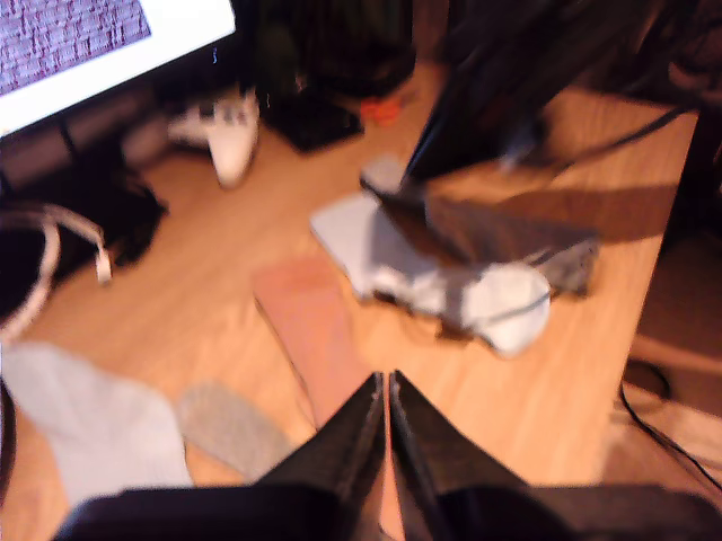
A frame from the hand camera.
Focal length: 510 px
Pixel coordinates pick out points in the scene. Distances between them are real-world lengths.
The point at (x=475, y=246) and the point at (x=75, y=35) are 38.1 cm apart.
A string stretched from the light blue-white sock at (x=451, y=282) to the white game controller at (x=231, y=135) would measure 29.6 cm.
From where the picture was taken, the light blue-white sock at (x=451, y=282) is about 41.7 cm away.
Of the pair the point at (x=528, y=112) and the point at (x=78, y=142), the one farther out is the point at (x=78, y=142).
